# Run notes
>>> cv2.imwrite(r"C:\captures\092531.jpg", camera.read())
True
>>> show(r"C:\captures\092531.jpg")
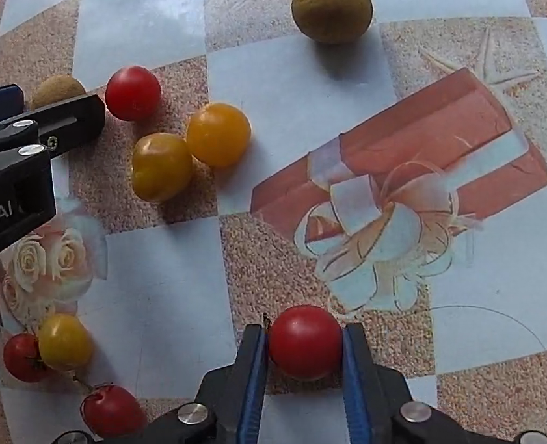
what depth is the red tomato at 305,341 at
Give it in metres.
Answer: 0.108 meters.
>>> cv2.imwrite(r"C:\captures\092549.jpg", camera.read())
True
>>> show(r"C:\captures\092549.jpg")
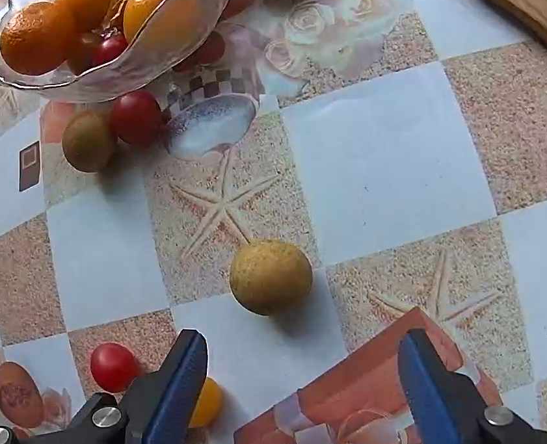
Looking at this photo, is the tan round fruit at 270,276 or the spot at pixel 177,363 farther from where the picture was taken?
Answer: The tan round fruit at 270,276.
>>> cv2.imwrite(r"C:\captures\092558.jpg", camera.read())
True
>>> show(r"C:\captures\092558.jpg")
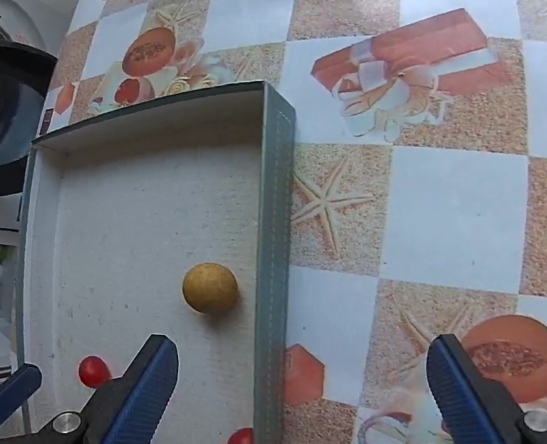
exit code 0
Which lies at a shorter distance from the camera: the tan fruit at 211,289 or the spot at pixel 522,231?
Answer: The spot at pixel 522,231.
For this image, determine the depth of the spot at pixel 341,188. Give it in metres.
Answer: 0.195 meters.
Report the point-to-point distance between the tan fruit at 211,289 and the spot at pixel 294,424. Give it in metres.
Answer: 0.084 meters.
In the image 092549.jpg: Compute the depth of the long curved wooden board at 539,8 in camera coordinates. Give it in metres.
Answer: 0.115 meters.
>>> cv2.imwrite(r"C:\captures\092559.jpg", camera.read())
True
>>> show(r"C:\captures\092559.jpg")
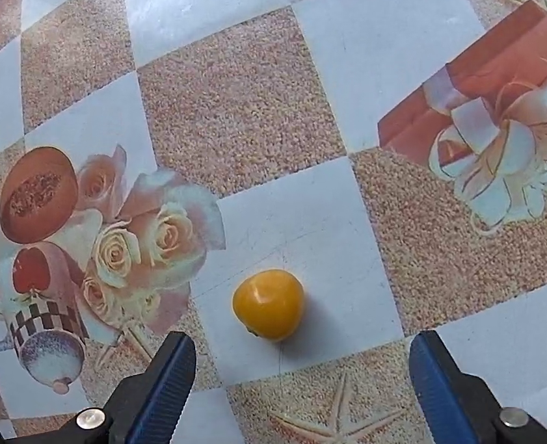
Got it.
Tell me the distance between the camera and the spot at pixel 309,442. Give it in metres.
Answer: 0.129 meters.
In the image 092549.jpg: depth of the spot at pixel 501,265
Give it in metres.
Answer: 0.125 meters.
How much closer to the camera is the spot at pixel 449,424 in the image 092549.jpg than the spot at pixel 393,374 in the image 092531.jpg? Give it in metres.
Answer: 0.023 meters.
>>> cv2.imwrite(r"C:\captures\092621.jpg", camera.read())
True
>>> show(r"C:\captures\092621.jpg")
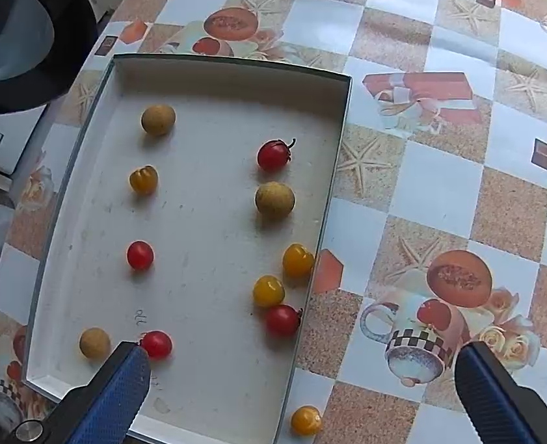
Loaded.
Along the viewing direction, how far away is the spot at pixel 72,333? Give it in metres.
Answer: 0.299 meters.
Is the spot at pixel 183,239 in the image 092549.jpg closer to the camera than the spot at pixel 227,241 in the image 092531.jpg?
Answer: No.
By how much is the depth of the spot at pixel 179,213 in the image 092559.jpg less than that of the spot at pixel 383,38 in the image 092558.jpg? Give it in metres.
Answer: 0.053 meters.
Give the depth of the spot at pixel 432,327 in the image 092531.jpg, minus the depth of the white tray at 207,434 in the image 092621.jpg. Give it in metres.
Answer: -0.149 meters.
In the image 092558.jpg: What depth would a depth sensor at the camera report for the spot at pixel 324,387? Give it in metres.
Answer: 0.186 meters.
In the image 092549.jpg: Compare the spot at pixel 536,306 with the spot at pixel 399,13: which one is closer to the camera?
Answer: The spot at pixel 536,306.
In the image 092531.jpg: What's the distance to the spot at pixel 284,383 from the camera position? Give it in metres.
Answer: 0.129 meters.
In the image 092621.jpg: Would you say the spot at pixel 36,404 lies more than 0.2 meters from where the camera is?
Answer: Yes.
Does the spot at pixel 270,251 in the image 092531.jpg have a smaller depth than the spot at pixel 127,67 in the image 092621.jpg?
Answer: Yes.
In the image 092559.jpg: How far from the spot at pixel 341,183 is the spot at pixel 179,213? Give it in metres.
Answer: 0.058 meters.
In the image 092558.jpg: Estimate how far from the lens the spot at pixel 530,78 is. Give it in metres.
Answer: 0.158 meters.
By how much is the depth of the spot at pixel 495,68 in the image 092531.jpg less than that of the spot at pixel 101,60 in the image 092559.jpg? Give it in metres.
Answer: 0.030 meters.
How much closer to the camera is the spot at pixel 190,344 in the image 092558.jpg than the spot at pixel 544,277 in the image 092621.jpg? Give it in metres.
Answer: 0.045 meters.
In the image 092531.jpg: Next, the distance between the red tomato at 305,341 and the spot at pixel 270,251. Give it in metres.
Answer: 0.036 meters.
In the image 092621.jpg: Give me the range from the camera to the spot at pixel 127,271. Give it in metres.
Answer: 0.303 meters.
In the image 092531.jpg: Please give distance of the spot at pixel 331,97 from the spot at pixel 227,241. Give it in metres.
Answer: 0.062 meters.
